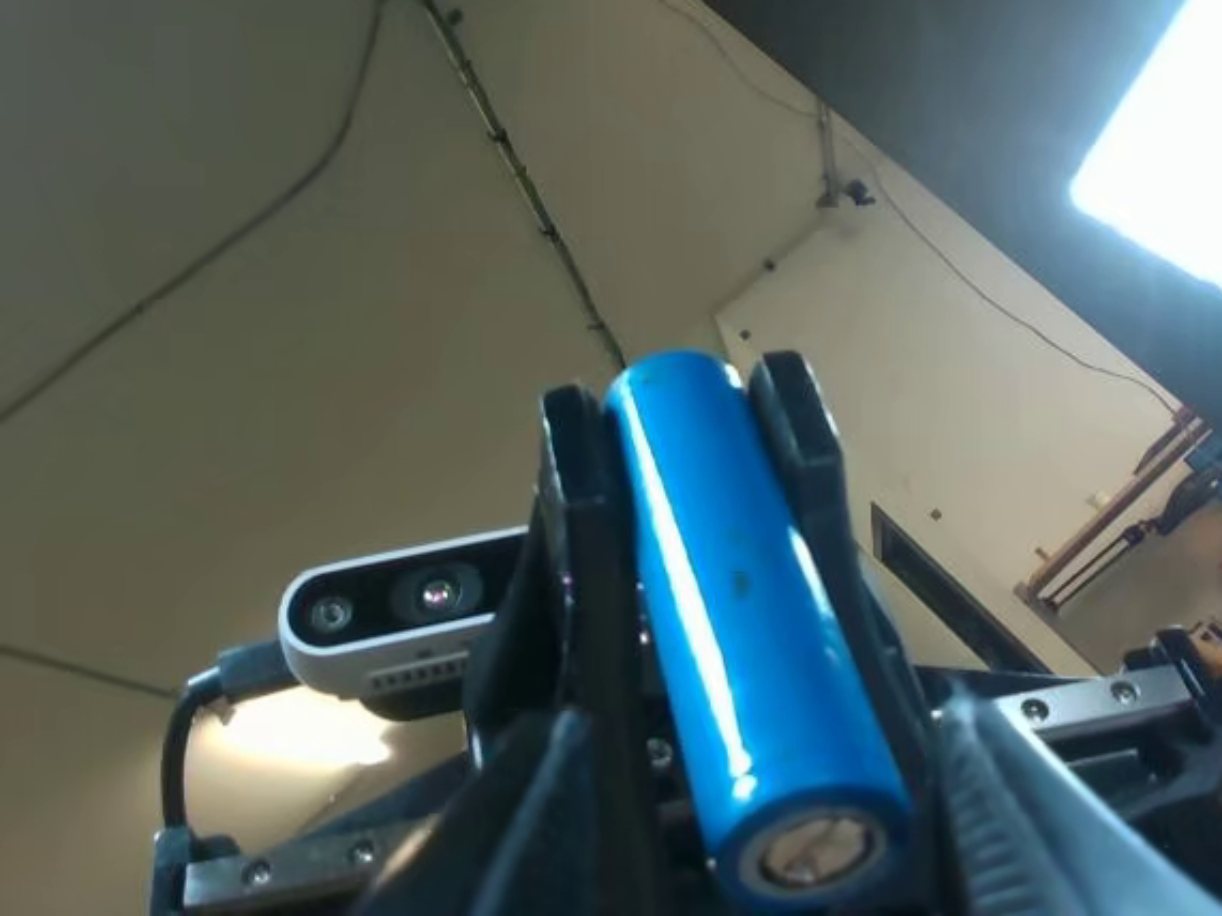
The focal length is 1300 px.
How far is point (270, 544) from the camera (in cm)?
308.7
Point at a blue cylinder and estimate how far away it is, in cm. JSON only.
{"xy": [801, 799], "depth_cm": 11.1}
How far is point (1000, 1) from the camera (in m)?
1.557
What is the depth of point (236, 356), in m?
2.712
